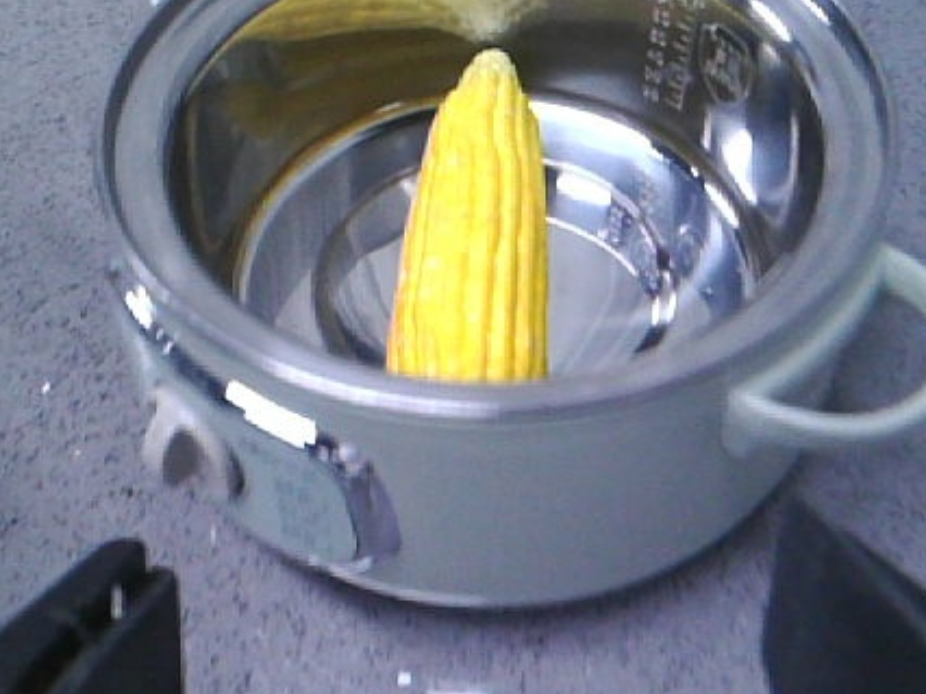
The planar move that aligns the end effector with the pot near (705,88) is 88 mm to the right and 12 mm up.
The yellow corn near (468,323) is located 208 mm from the end effector's fingertips.
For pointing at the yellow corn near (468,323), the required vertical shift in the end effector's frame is down.
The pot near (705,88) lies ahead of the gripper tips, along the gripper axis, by 290 mm.
